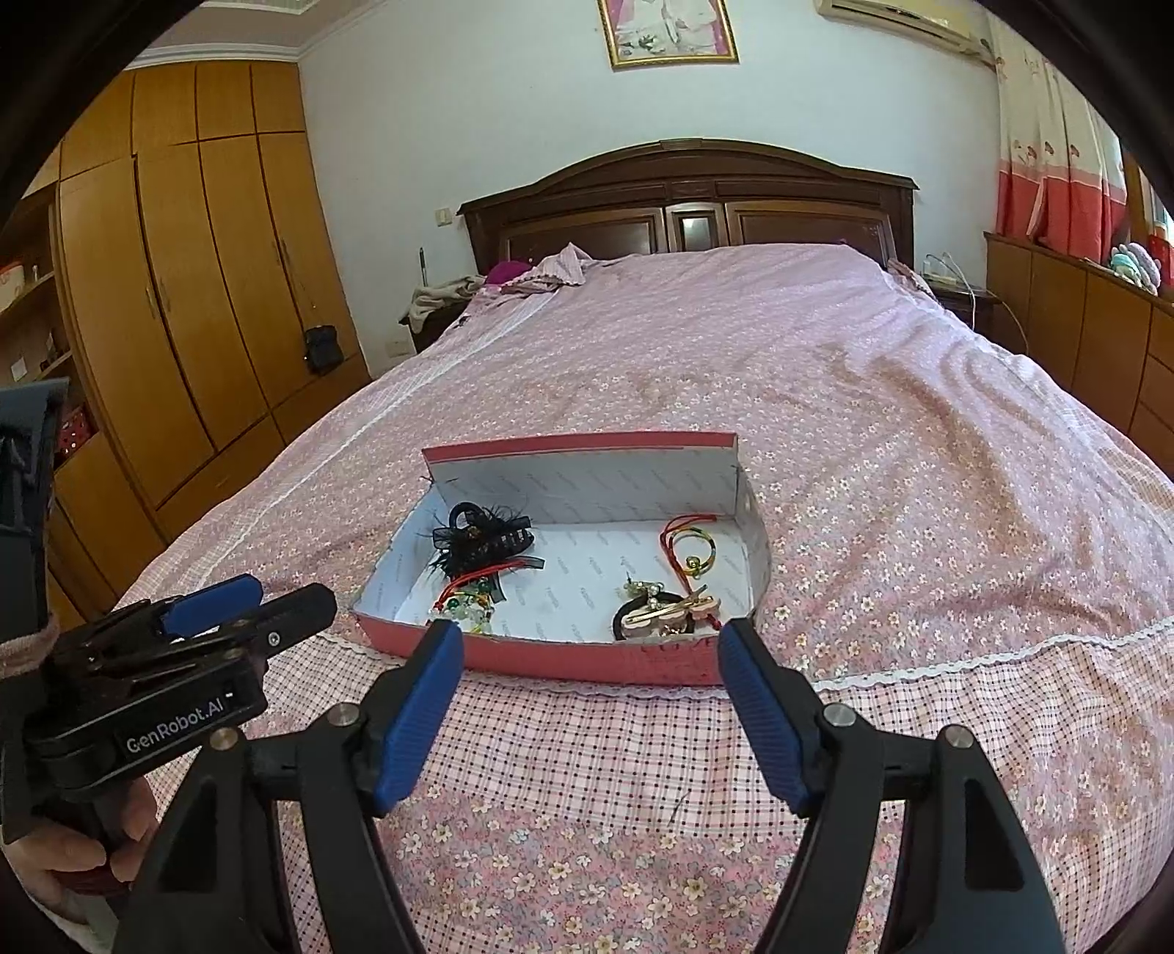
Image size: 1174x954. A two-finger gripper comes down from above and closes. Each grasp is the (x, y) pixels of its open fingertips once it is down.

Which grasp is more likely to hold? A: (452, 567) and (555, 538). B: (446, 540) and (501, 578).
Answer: B

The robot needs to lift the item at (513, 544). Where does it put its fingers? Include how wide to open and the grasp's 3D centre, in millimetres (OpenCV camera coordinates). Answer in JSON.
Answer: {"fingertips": [[438, 569], [540, 542]], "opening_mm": 90, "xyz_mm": [-83, 39, 365]}

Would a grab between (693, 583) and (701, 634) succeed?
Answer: Yes

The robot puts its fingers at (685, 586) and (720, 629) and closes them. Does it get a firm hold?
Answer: Yes

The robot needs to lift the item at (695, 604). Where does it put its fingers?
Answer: [[676, 580], [715, 642]]

